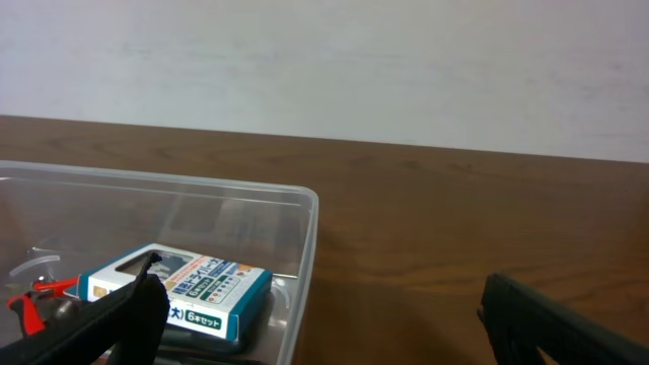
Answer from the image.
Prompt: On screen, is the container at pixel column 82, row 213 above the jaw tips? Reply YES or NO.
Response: YES

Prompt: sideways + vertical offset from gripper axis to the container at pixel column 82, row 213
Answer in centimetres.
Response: 21.9 cm to the left, then 7.9 cm down

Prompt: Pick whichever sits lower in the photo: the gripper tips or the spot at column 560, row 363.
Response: The spot at column 560, row 363

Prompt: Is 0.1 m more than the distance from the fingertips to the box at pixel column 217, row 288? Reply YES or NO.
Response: NO

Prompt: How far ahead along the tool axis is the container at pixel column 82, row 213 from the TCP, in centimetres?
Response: Approximately 18.4 cm

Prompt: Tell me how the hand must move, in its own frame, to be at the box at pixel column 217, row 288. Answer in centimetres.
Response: 8.2 cm to the left, then 11.2 cm down, then 12.6 cm forward

